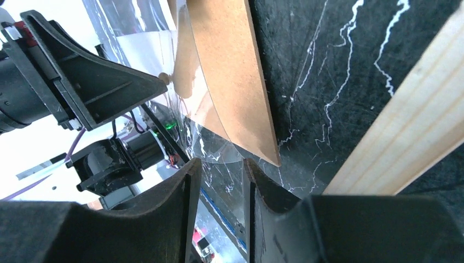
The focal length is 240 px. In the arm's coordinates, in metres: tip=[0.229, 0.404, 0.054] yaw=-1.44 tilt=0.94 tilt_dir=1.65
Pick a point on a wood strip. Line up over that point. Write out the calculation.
Wood strip: at (415, 133)
Spot straight below the gripper: (254, 141)
Error right in the picture ~ 0.070 m
Error up in the picture ~ 0.078 m
Picture right, in the arm's axes = (cos(yaw), sin(yaw)) = (cos(-1.44), sin(-1.44)) = (0.130, -0.991)
Picture up, in the arm's axes = (-sin(yaw), cos(yaw)) = (0.991, 0.130)
Move = error right * picture right + error up * picture up = 0.070 * (0.130, -0.991) + 0.078 * (0.991, 0.130) = (0.086, -0.059) m
New position = tip + move = (0.229, 0.404) + (0.086, -0.059) = (0.315, 0.345) m
Distance to move = sqrt(0.086**2 + (-0.059)**2) = 0.104 m
Already lined up (within 0.02 m)? 0.104 >= 0.02, so no
